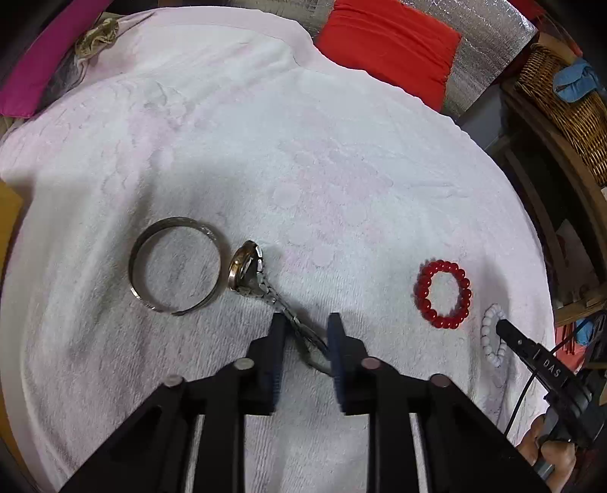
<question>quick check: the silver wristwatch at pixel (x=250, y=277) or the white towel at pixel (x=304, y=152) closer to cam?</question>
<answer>silver wristwatch</answer>
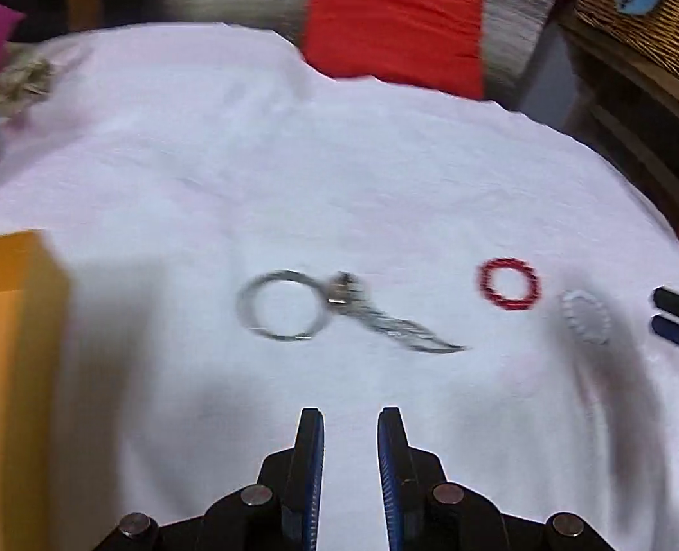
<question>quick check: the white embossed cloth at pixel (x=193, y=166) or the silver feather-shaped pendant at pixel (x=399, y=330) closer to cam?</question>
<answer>silver feather-shaped pendant</answer>
